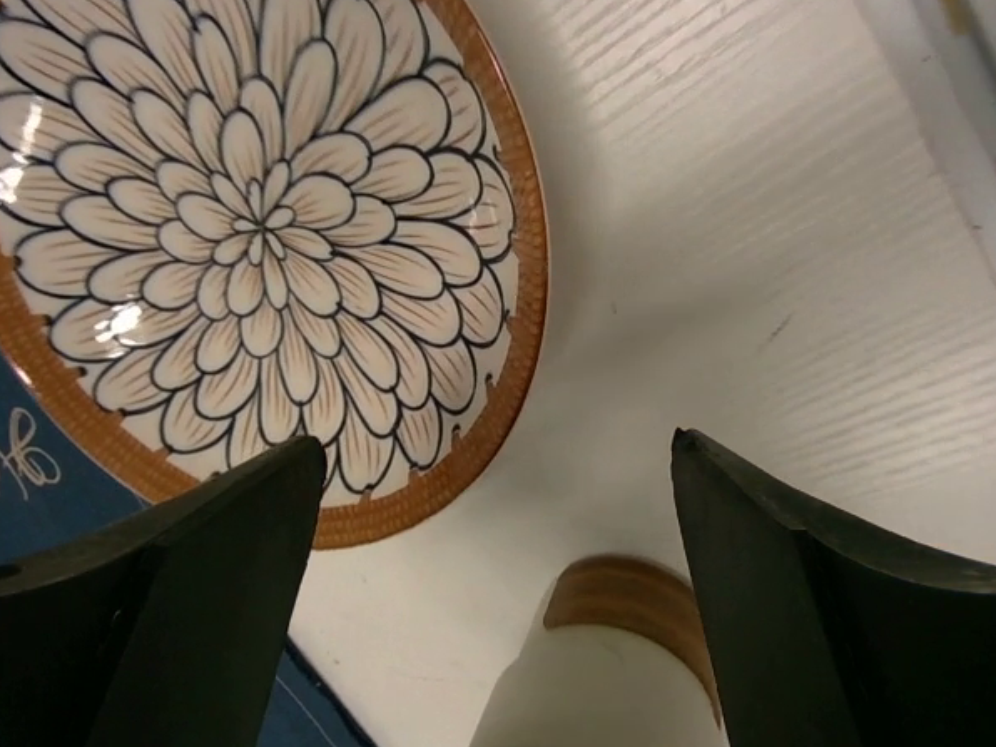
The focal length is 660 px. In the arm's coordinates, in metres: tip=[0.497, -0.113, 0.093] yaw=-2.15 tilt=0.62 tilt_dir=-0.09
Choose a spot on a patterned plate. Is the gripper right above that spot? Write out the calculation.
Patterned plate: at (266, 231)
Spot straight below the gripper: (532, 401)
Offset right in the image: about -0.099 m
Offset up in the image: about 0.038 m
Image right, in the arm's axes = (cos(yaw), sin(yaw)) = (cos(-2.15), sin(-2.15)) = (-0.547, -0.837)
Image up, in the arm's axes = (-sin(yaw), cos(yaw)) = (0.837, -0.547)
Move = offset right * image right + offset up * image up = -0.099 * (-0.547, -0.837) + 0.038 * (0.837, -0.547) = (0.086, 0.062) m
New position = tip + move = (0.497, -0.113) + (0.086, 0.062) = (0.583, -0.051) m
Length of the move = sqrt(0.086^2 + 0.062^2) = 0.106 m
Lined up (within 0.02 m)? 0.106 >= 0.02, so no
